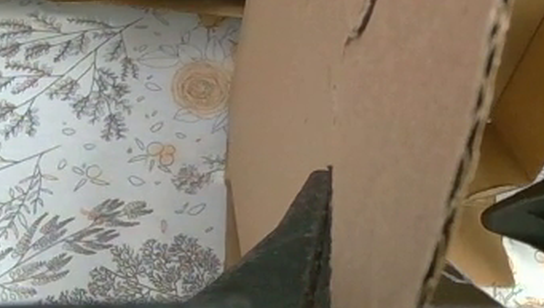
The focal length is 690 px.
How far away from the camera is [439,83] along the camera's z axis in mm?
67

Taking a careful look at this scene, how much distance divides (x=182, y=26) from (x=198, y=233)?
0.141 meters

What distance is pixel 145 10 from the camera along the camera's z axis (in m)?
0.460

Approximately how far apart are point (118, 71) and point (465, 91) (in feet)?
1.300

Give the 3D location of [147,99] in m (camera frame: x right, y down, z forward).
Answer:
(-0.075, -0.034, 0.435)

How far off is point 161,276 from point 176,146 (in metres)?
0.079

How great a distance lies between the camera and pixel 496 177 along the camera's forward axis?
43.2 cm

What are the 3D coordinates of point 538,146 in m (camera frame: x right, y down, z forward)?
(0.172, -0.005, 0.426)

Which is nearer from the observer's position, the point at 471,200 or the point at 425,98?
the point at 425,98

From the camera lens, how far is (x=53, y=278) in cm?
38.6

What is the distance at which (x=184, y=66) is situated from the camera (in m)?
0.448

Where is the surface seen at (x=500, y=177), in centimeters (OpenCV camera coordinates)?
(14.8, 1.6, 43.2)

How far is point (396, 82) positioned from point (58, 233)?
34.6 cm

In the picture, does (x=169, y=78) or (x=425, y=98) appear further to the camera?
(x=169, y=78)

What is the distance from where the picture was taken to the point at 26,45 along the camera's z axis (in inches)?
17.18

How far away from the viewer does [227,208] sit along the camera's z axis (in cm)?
41.4

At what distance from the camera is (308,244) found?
0.099 meters

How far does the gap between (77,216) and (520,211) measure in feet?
0.801

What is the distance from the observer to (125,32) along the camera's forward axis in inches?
17.75

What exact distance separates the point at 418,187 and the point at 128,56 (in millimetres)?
395
